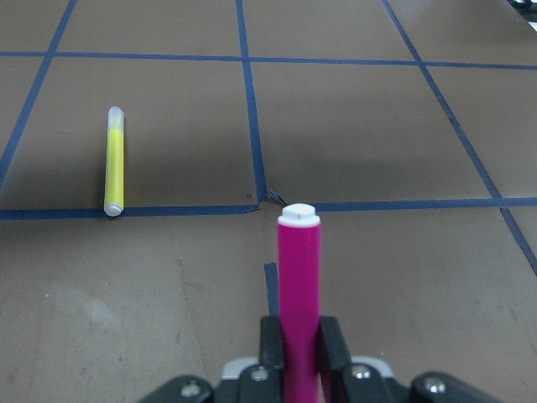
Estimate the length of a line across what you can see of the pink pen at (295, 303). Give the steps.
True size ≈ 1.5 cm
Edge pixels: (279, 303), (319, 303)
Size in pixels = 319 - 279 = 40 px
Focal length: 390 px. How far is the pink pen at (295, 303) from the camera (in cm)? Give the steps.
Depth = focal length × true size / size in pixels = 390 × 1.5 / 40 = 14.6 cm
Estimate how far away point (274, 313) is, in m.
0.298
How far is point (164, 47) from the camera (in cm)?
50.0
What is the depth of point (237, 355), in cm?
27.7
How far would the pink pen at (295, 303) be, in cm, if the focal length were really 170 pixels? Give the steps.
Depth = focal length × true size / size in pixels = 170 × 1.5 / 40 = 6.4 cm
